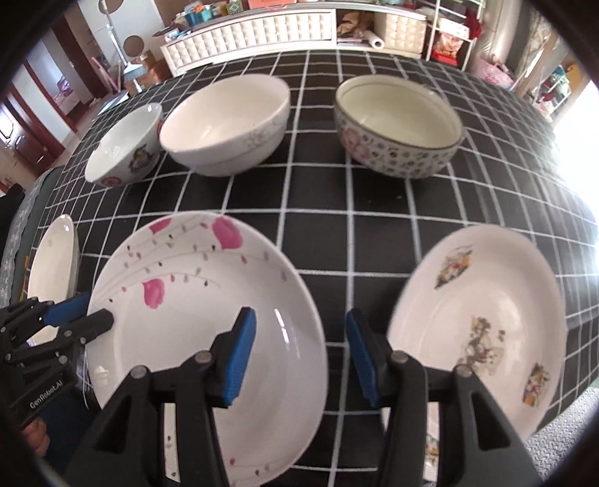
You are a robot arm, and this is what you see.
Q1. I want to know how far the spot at pixel column 384, row 92 is from the camera.
A. 16 centimetres
B. 33 centimetres
A1. A

Q2. I want to know how far the spot at pixel column 480, row 251 is from the camera.
A. 7 centimetres
B. 12 centimetres
A2. B

Q3. I want to know how far the spot at pixel column 125, row 306 is from the camera.
A. 9 centimetres
B. 14 centimetres
A3. B

Q4. I want to know how far the spot at pixel column 153, row 286 is from the camera.
A. 24 centimetres
B. 15 centimetres
A4. B

Q5. I want to know how far the spot at pixel column 237, row 123 is from the camera.
A. 44 centimetres
B. 29 centimetres
C. 19 centimetres
A5. C

Q6. I want to know how far the spot at pixel column 490, row 205 is from the camera.
A. 15 centimetres
B. 7 centimetres
C. 3 centimetres
D. 32 centimetres
A6. A

Q7. Please tell me the depth of the spot at pixel column 455, row 145 as seen from the camera.
A. 23 centimetres
B. 46 centimetres
C. 12 centimetres
D. 92 centimetres
A7. C

